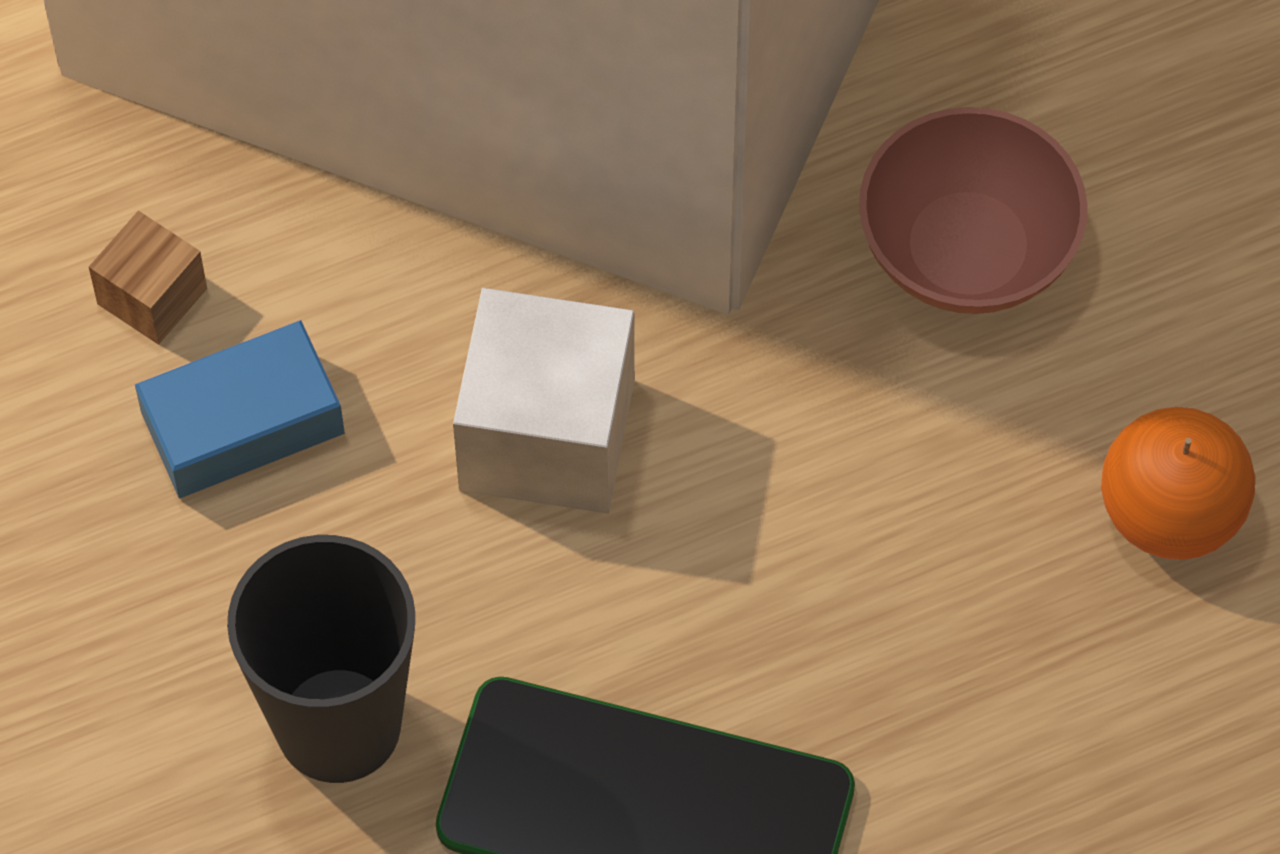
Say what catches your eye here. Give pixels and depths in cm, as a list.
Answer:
- block [544, 400]: 177.9 cm
- bowl [972, 209]: 188.3 cm

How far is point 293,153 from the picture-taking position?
1.895 meters

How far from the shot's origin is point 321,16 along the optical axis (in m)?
1.782

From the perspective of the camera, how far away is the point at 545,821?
175.8cm

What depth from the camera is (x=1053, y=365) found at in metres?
1.855

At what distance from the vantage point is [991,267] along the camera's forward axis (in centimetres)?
187.1

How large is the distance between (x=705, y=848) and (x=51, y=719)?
0.265 metres

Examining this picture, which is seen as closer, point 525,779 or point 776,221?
point 525,779

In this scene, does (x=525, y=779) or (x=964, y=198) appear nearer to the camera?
(x=525, y=779)

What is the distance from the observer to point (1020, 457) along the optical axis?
6.025 ft

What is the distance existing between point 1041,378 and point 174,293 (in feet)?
1.172

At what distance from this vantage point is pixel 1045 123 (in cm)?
190.6

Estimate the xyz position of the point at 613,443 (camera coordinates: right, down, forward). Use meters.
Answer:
(-0.011, 0.007, 1.796)

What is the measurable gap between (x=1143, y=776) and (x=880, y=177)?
0.275m

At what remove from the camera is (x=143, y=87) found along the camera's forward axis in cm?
189.7

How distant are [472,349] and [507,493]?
6.9 centimetres

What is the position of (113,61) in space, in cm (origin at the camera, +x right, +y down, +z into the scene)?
(-22.0, -15.3, 188.7)
